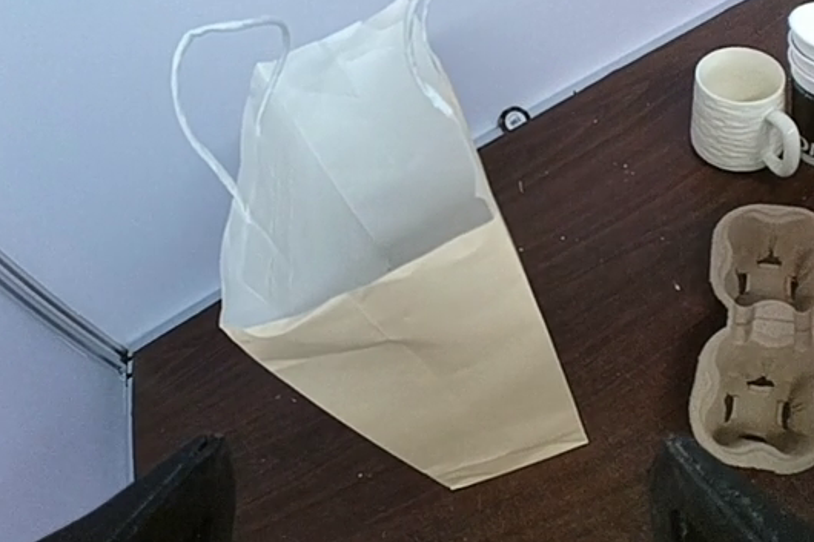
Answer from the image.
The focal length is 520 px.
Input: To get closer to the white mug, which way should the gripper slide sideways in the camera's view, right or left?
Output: right
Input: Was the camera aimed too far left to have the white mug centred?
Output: yes
